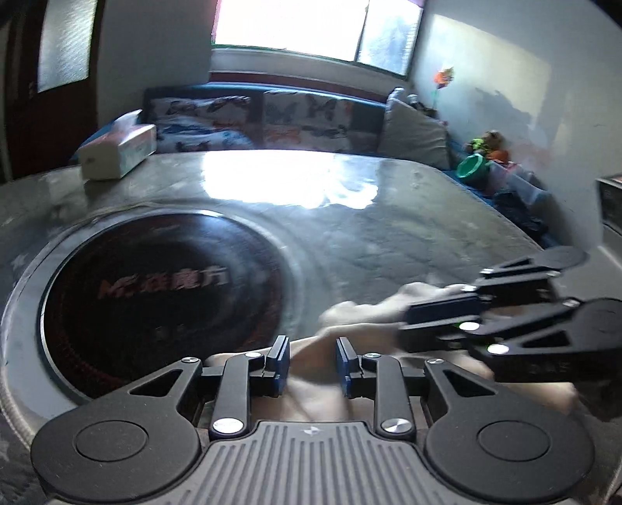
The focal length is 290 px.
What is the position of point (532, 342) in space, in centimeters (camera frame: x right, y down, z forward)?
(10.4, 3.3, 10.5)

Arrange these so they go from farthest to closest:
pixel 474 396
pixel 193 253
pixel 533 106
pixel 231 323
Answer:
pixel 533 106, pixel 193 253, pixel 231 323, pixel 474 396

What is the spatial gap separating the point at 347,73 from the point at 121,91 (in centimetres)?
197.8

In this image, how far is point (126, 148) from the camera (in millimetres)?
330

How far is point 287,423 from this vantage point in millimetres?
61

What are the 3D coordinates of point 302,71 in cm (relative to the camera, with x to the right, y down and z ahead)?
(-9.8, -178.0, 211.9)

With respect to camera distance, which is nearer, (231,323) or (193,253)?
(231,323)

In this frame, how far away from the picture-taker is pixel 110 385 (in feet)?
0.453

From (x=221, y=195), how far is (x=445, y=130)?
255.8cm

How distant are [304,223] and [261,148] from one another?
1480 millimetres

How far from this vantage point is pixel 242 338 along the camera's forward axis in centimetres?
19.1

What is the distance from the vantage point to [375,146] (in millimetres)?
1972

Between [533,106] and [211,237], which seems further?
[533,106]

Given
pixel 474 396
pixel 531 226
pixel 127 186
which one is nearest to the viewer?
pixel 474 396

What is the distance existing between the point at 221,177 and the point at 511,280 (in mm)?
372

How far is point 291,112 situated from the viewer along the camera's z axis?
63.15 inches

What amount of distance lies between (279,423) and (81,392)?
0.520ft

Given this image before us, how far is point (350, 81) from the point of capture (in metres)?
2.312

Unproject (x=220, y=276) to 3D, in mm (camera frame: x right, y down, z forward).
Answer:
(-77, 3, 234)

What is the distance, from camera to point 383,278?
0.866 ft

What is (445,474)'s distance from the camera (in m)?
0.040

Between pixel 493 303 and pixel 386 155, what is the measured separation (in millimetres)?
2045
